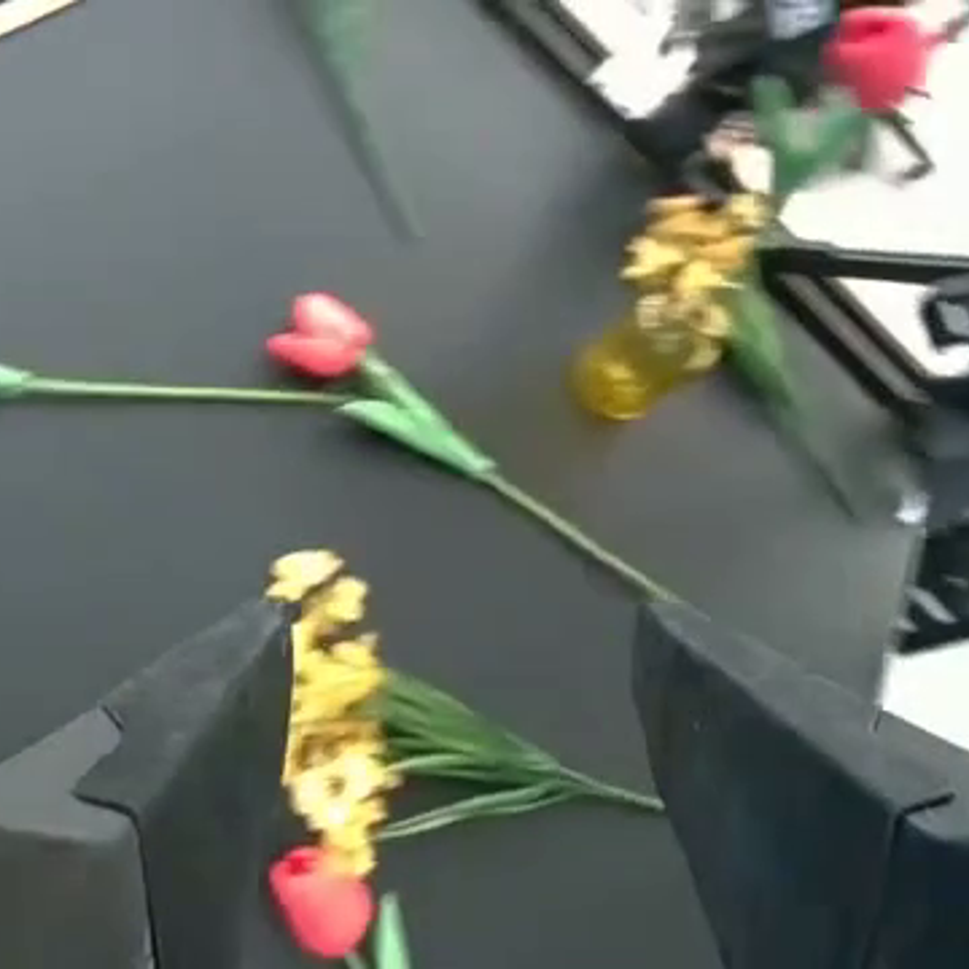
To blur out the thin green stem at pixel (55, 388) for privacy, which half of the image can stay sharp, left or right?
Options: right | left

right

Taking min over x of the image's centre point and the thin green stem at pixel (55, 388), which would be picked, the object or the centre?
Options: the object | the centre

the object

